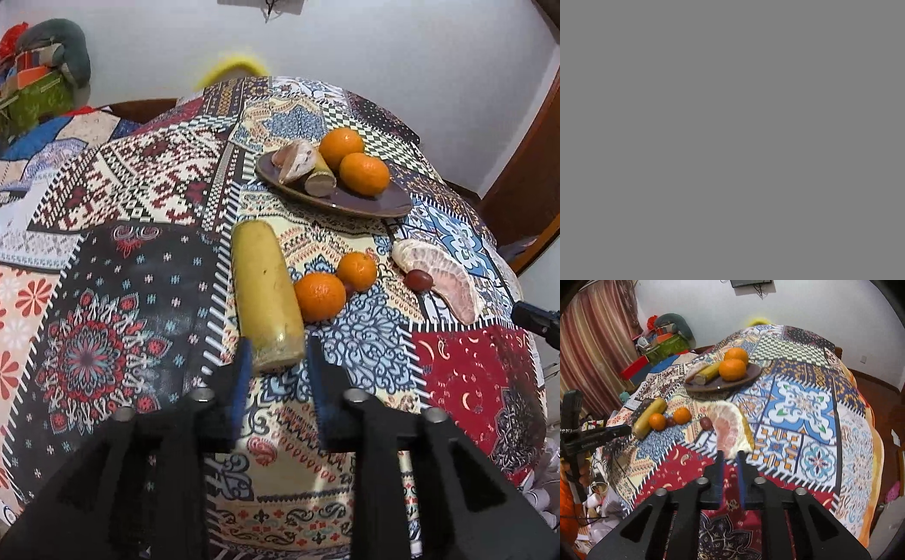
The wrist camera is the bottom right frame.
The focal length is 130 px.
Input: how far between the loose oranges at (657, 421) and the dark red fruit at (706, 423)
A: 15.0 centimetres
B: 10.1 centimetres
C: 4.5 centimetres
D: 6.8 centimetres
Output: B: 10.1 centimetres
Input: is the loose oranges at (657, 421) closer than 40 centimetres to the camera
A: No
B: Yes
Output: B: Yes
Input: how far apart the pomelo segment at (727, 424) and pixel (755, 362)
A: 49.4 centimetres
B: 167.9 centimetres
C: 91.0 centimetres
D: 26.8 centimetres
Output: D: 26.8 centimetres
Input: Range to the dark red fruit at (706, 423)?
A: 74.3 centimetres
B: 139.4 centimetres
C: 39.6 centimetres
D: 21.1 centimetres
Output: D: 21.1 centimetres
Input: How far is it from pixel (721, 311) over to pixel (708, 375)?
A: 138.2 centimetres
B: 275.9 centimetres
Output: A: 138.2 centimetres
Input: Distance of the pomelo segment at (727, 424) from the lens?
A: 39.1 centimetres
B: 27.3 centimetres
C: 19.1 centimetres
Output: C: 19.1 centimetres
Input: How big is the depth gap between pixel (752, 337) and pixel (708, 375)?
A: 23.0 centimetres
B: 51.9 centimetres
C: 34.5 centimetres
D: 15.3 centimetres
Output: D: 15.3 centimetres
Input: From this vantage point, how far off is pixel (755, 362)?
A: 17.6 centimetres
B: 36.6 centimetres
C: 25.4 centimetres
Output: B: 36.6 centimetres
